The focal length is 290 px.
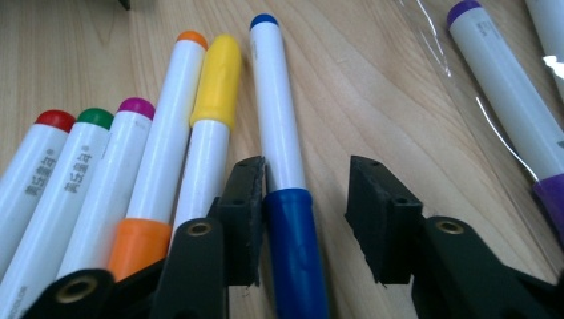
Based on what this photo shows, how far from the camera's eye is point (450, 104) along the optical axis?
12.9 centimetres

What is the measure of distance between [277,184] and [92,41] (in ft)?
0.435

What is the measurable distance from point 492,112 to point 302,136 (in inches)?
3.35

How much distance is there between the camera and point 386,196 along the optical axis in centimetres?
6.9

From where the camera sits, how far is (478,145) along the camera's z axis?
12.1 cm

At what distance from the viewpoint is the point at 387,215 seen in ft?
0.219

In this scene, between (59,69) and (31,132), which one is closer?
(31,132)

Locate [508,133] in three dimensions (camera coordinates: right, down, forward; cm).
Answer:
(9.1, -1.0, 11.4)

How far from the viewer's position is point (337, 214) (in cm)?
11.0

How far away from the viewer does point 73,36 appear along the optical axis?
14.9 cm

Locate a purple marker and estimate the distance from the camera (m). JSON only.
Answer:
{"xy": [506, 100], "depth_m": 0.114}

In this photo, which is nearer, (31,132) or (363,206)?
(363,206)

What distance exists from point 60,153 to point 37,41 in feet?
0.264

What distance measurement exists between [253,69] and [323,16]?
5.7cm

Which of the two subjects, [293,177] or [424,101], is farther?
[424,101]

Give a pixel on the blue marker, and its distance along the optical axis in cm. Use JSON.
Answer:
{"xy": [280, 133], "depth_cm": 10.5}

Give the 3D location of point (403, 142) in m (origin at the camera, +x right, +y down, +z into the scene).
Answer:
(0.051, -0.007, 0.121)

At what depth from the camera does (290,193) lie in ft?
0.276

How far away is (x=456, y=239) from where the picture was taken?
0.198 ft
